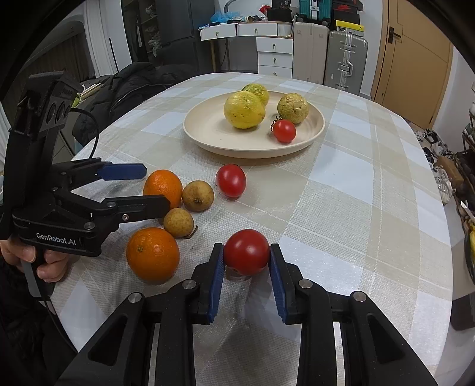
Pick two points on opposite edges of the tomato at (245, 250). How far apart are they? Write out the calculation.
Actual size ~ 3.0 cm
Edge pixels: (243, 229), (249, 276)
Size in pixels = sqrt((249 - 243)**2 + (276 - 229)**2) = 47 px
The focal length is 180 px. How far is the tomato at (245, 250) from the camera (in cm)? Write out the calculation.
Depth = focal length * actual size / size in pixels = 180 * 3.0 / 47 = 11.5 cm
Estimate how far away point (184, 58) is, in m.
1.479
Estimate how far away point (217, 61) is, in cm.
174.8
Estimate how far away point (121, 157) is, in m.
0.236
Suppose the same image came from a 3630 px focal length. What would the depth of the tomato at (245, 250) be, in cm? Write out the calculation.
Depth = focal length * actual size / size in pixels = 3630 * 3.0 / 47 = 231.7 cm
